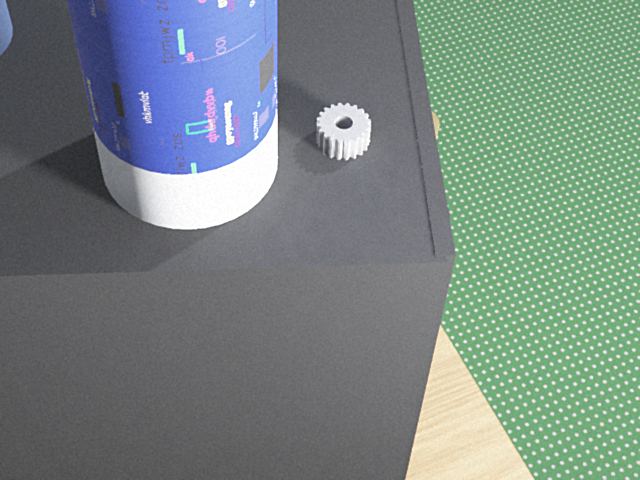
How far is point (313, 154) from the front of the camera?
54.2 cm

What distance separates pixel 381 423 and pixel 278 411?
0.212 feet

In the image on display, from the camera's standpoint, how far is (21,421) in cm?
60.5

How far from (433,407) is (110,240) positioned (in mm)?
561

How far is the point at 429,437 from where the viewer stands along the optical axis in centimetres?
98.4

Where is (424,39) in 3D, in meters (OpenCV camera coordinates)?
(0.262, -0.503, 2.662)

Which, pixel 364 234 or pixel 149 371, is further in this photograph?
pixel 149 371

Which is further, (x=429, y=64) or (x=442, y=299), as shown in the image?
(x=429, y=64)

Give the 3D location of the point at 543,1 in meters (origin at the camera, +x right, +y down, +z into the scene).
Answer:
(0.581, -0.620, 2.762)

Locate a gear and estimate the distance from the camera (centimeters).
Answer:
[343,131], 53.4 centimeters

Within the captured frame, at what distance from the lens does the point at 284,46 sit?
0.59 meters

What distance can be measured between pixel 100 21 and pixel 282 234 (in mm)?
143

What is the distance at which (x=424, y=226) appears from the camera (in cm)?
51.6

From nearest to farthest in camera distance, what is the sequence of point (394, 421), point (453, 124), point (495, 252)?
point (394, 421) → point (495, 252) → point (453, 124)

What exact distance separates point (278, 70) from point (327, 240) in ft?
0.39

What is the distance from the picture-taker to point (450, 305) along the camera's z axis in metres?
2.19

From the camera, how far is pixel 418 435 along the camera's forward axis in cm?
98.4

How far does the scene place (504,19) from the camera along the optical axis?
271.6cm
